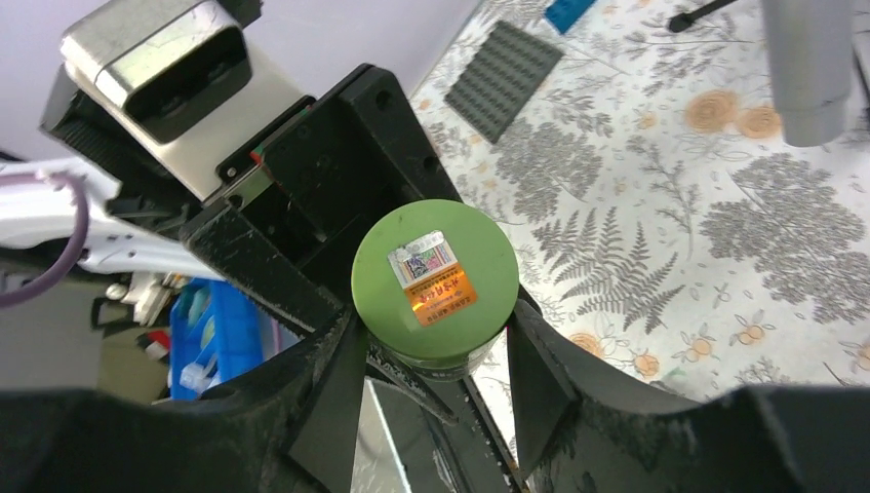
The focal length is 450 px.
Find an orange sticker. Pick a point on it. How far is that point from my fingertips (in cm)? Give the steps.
Where the fingertips would meet: pixel (436, 306), depth ≈ 14.9 cm
Orange sticker: pixel (442, 293), depth ≈ 12.7 cm
Ahead = object depth - fingertip depth = 12.7 - 14.9 = -2.2 cm
Right of the fingertips ≈ 0.2 cm
Down from the fingertips ≈ -0.6 cm
Distance = sqrt(ahead^2 + right^2 + down^2) = sqrt((-2.2)^2 + 0.2^2 + (-0.6)^2) = 2.3 cm
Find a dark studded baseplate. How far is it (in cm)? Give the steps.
Position in the image: (515, 61)
Edges: (469, 123), (531, 36)
Size in the image = sqrt((531 - 469)^2 + (123 - 36)^2) = 107 px
Real size ≈ 12.6 cm
Distance from the camera = focal length * real size / size in the image = 450 * 12.6 / 107 = 53.0 cm
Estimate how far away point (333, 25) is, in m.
0.65
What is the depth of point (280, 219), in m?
0.19
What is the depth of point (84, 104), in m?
0.18
